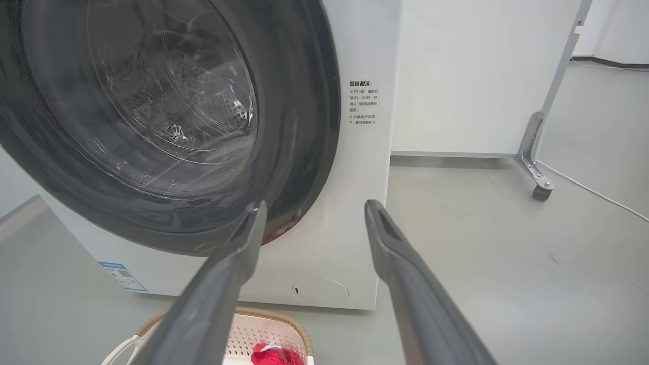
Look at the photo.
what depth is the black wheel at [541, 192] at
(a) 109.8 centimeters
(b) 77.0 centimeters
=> b
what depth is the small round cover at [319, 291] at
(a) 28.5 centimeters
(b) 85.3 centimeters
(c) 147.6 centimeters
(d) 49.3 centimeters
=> d
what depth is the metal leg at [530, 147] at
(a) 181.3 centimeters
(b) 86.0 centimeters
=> b
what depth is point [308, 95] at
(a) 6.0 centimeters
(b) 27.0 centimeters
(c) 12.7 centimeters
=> b
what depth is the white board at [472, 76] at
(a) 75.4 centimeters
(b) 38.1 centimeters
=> a
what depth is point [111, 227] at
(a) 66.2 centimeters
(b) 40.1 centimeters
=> b
